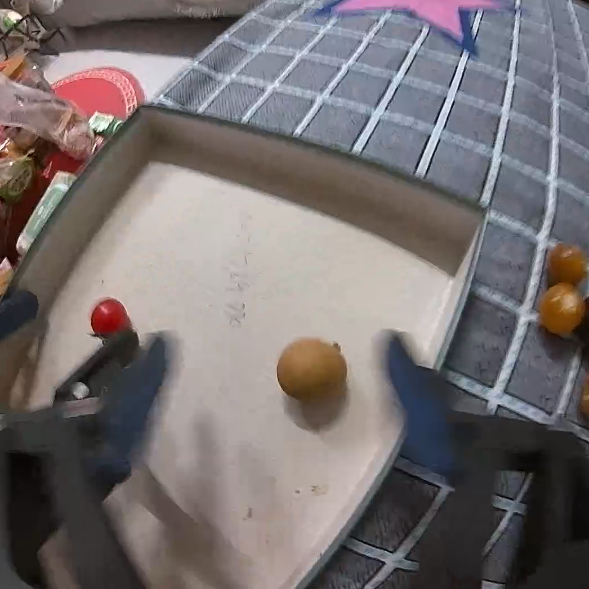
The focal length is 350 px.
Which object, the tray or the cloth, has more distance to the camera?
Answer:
cloth
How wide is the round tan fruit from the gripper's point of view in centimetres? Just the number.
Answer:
2.6
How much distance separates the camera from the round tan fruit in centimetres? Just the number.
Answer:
11.9
